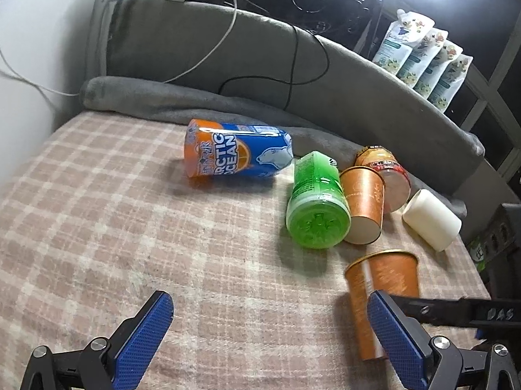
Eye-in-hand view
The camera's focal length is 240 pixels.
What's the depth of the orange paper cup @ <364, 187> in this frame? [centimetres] Close to 27.8 centimetres.
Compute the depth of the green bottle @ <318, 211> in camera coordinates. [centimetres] It's 22.4 centimetres away.
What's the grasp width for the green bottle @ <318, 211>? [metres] Around 0.058 metres across.
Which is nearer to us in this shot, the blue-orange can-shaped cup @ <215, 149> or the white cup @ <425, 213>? The blue-orange can-shaped cup, by the look of it.
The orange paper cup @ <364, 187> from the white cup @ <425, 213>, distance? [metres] roughly 0.152 metres
